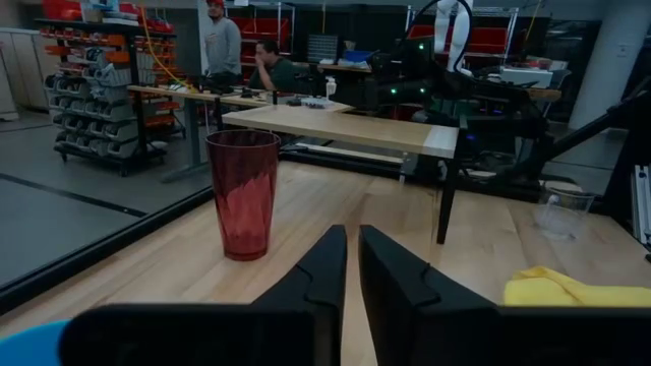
The planar move that aligns the end effector with the blue bin at (x=27, y=349) is 19.0 centimetres left and 10.4 centimetres down.
The sideways correction needed to align the end effector with the red tumbler at (x=242, y=148) is 10.8 centimetres left.
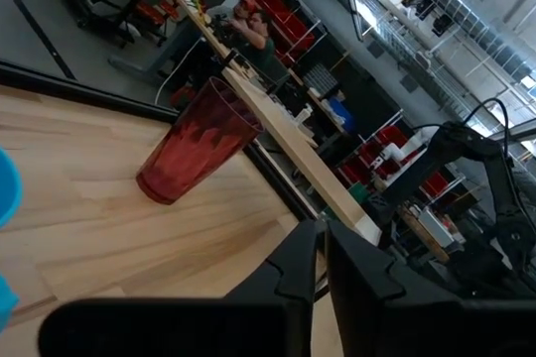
The sideways correction needed to align the end effector with the red tumbler at (x=215, y=128) is 9.9 centimetres left.
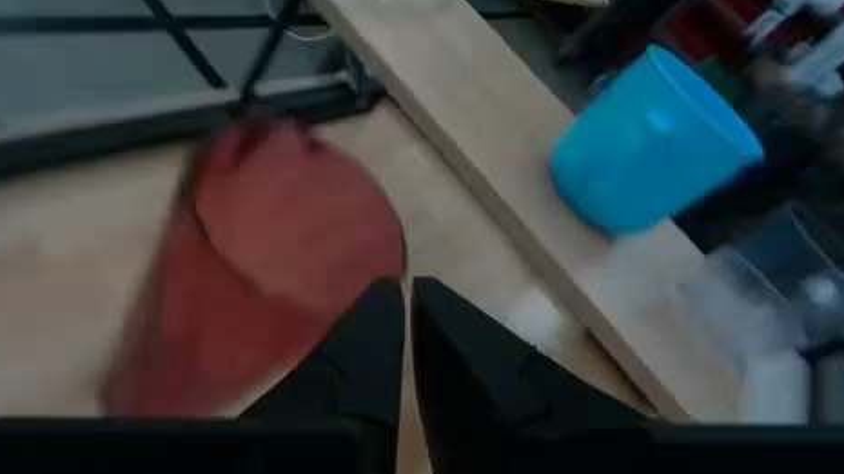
The sideways correction needed to align the end effector with the blue bin at (x=659, y=142) is 15.1 centimetres right.
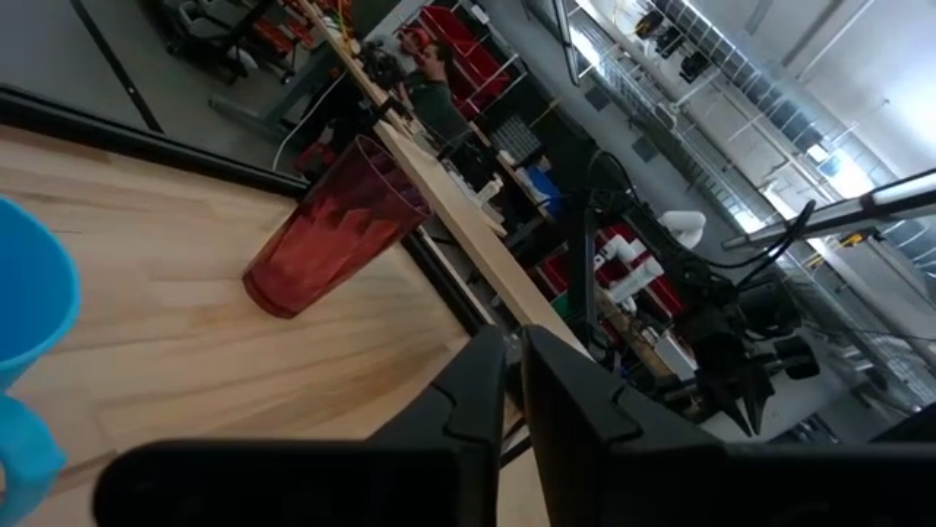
The sideways correction needed to align the end effector with the red tumbler at (x=361, y=210) is 9.8 centimetres left.
